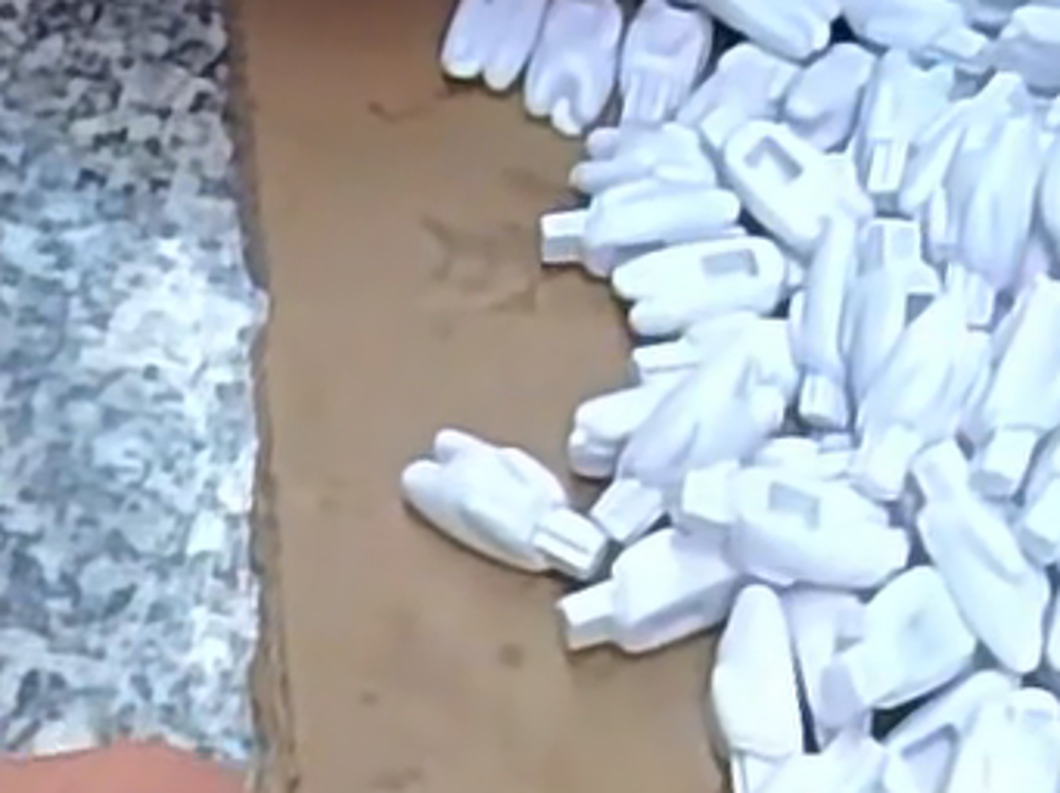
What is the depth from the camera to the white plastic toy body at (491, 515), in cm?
25.9
